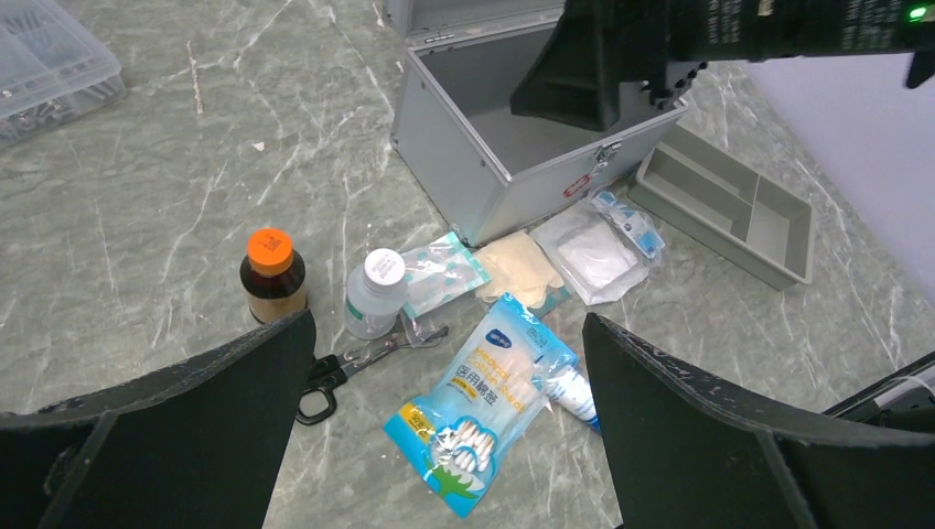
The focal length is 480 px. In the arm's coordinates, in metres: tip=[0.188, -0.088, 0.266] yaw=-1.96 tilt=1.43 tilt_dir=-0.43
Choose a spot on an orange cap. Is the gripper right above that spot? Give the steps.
Orange cap: pixel (267, 245)
Spot straight below the gripper: (364, 456)
Gap right in the image: about -0.087 m
Gap up in the image: about 0.112 m
Image right, in the arm's axes = (cos(yaw), sin(yaw)) = (cos(-1.96), sin(-1.96)) = (-0.379, -0.925)
Image up, in the arm's axes = (-sin(yaw), cos(yaw)) = (0.925, -0.379)
Move = gap right * image right + gap up * image up = -0.087 * (-0.379, -0.925) + 0.112 * (0.925, -0.379) = (0.137, 0.038) m
New position = tip + move = (0.188, -0.088) + (0.137, 0.038) = (0.325, -0.050) m
Length of the move = sqrt(0.137^2 + 0.038^2) = 0.142 m
Lined up (within 0.02 m)? 0.142 >= 0.02, so no
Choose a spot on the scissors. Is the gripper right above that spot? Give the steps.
Scissors: pixel (335, 368)
Spot straight below the gripper: (364, 456)
Gap right in the image: about -0.031 m
Gap up in the image: about 0.065 m
Image right, in the arm's axes = (cos(yaw), sin(yaw)) = (cos(-1.96), sin(-1.96)) = (-0.379, -0.925)
Image up, in the arm's axes = (-sin(yaw), cos(yaw)) = (0.925, -0.379)
Move = gap right * image right + gap up * image up = -0.031 * (-0.379, -0.925) + 0.065 * (0.925, -0.379) = (0.072, 0.004) m
New position = tip + move = (0.188, -0.088) + (0.072, 0.004) = (0.260, -0.084) m
Length of the move = sqrt(0.072^2 + 0.004^2) = 0.072 m
Lined up (within 0.02 m)? 0.072 >= 0.02, so no
